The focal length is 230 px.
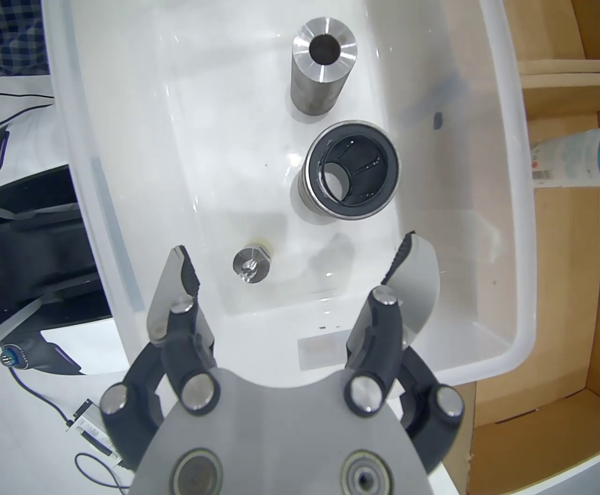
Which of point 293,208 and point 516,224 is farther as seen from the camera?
point 293,208

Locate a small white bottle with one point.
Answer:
(567,156)

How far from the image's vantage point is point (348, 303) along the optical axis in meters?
0.20

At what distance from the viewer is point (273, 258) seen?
0.637 ft

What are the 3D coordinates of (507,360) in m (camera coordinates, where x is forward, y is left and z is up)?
(0.106, -0.112, -0.063)

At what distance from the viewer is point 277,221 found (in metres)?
0.19

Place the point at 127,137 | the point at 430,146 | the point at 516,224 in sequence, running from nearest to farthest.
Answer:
the point at 516,224 → the point at 430,146 → the point at 127,137

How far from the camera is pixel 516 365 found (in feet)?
0.34

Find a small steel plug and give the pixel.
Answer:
[251,267]

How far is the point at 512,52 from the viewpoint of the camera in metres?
0.08

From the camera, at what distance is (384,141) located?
11.3 centimetres

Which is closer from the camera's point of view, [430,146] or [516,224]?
[516,224]

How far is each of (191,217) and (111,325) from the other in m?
0.43

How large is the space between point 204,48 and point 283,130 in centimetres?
8.9

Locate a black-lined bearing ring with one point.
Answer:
(351, 170)

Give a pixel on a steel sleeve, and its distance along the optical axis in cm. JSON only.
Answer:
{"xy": [323, 70], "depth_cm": 12.6}

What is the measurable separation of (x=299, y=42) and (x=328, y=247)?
142 mm

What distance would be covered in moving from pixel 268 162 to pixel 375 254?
0.12m

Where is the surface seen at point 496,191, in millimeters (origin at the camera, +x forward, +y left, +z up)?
(101, -98, 23)

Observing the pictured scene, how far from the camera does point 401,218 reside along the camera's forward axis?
0.621 ft

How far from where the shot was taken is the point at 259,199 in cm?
18.6
